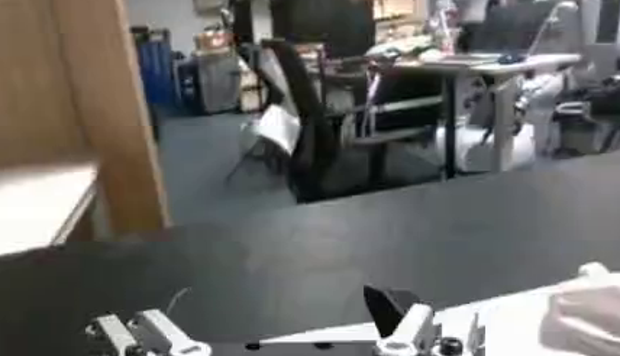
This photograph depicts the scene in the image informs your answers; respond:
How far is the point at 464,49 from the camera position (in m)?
2.280

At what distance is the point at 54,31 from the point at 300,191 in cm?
99.4

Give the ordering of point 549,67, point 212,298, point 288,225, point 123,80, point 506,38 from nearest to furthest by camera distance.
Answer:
point 212,298 < point 288,225 < point 123,80 < point 549,67 < point 506,38

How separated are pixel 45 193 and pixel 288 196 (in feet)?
7.496

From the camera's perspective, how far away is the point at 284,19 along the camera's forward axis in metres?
2.366

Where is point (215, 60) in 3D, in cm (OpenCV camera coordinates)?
(-124.9, -153.9, 617.2)

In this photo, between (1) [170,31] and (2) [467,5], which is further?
(1) [170,31]

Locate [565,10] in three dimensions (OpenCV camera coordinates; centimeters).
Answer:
(105.6, -69.6, 212.6)

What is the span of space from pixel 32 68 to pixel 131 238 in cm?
92.0

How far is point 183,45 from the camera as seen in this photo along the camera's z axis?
6671mm

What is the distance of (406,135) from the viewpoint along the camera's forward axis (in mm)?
1639

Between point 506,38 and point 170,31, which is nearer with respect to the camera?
point 506,38

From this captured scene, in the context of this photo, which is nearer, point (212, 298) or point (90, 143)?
point (212, 298)

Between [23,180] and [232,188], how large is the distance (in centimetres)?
238.4

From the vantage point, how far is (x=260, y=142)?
4.023m

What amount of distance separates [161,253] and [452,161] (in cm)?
246.3

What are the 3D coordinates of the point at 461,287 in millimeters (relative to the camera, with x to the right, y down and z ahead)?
(126, 92, 418)

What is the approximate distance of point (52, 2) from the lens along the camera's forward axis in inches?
47.34

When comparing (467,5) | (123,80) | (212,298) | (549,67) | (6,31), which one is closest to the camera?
(212,298)

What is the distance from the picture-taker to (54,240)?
2.146 feet

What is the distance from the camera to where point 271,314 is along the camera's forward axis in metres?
0.401

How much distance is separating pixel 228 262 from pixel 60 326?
17.1cm

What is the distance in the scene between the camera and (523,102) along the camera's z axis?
212.6 cm
